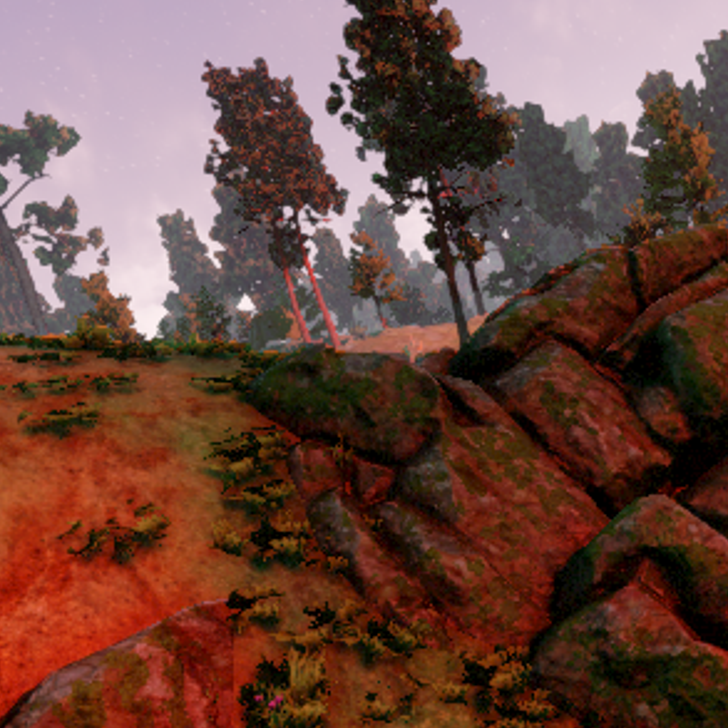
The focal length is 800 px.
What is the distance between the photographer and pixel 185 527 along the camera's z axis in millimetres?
7481

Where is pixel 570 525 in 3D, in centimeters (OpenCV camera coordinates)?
(219, 172, 812)

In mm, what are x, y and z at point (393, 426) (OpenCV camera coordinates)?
(360, 705, 8852)

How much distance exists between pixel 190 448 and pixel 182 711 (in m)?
3.16

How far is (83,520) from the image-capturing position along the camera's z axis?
7322mm

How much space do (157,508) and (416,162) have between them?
1533 inches

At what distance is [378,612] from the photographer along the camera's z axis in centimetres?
713

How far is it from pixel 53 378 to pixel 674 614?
266 inches

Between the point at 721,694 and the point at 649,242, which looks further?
the point at 649,242

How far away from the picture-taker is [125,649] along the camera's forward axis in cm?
593

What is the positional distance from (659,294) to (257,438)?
6.23 m

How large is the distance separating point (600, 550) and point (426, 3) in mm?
38941

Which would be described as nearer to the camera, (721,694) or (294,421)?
(721,694)

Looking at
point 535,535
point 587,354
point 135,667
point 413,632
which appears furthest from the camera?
point 587,354

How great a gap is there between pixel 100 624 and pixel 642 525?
4628mm

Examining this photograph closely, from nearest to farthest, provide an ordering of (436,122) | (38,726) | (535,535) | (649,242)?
1. (38,726)
2. (535,535)
3. (649,242)
4. (436,122)

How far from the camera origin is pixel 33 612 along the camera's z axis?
6498mm

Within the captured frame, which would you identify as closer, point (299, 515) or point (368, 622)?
point (368, 622)

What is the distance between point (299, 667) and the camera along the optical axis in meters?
5.98

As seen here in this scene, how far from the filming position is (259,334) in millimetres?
84656

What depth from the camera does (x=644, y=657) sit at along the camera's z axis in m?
6.12

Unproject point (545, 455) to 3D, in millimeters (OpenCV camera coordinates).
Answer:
(2072, 1049, 8837)

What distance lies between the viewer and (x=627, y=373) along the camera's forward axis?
398 inches
